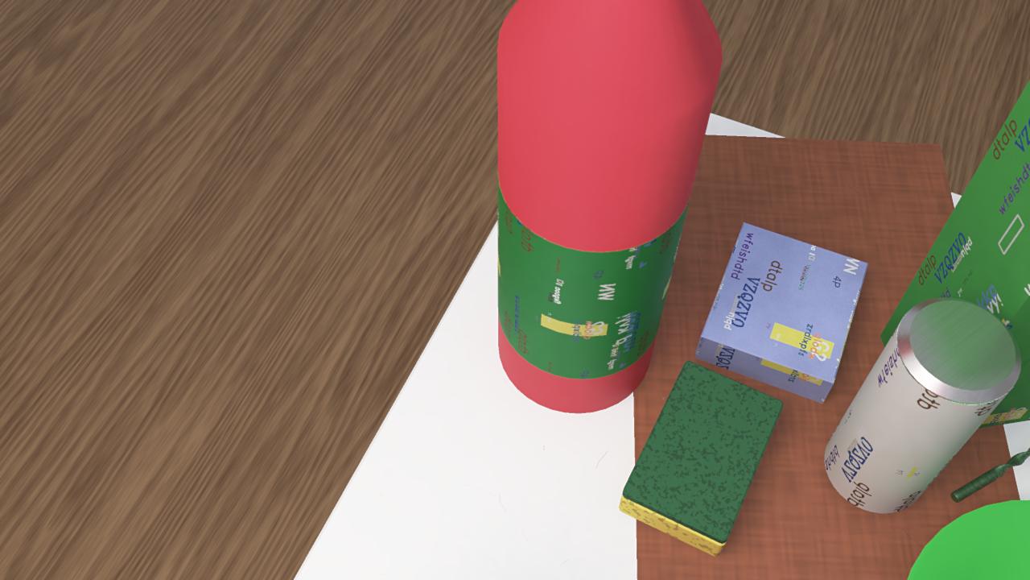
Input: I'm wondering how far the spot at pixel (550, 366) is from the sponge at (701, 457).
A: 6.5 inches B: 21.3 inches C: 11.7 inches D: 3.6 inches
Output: D
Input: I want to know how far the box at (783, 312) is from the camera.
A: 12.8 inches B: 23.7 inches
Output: B
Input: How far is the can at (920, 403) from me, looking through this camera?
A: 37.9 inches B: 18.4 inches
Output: B
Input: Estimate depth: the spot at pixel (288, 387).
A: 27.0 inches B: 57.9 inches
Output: B
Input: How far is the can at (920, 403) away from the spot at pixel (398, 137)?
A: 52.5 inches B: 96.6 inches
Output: A
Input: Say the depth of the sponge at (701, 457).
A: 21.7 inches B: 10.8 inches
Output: A
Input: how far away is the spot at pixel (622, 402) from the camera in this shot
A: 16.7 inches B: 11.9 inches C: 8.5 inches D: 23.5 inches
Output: D
